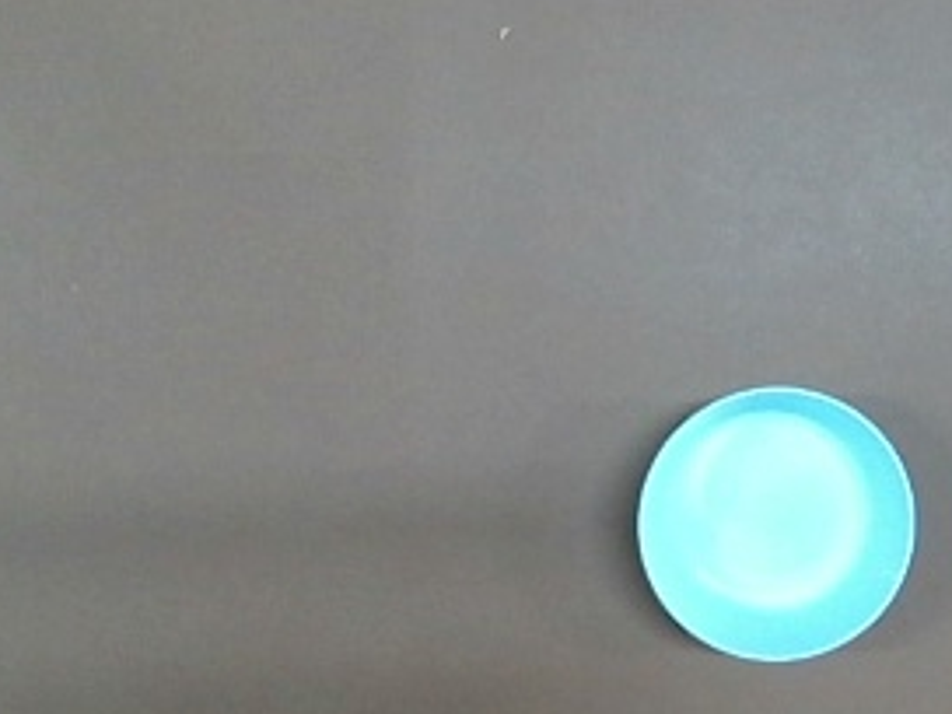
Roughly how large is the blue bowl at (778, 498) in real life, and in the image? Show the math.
Real size ≈ 12.3 cm
Opposite edges: (638, 525), (915, 525)
Size in pixels = 915 − 638 = 277 px
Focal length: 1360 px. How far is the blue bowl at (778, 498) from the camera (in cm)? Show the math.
Distance = focal length × real size / size in pixels = 1360 × 12.3 / 277 = 60.4 cm
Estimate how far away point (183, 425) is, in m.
0.632
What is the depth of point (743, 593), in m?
0.626
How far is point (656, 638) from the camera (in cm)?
64.0
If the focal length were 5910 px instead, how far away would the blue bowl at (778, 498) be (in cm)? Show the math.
Distance = focal length × real size / size in pixels = 5910 × 12.3 / 277 = 262.4 cm
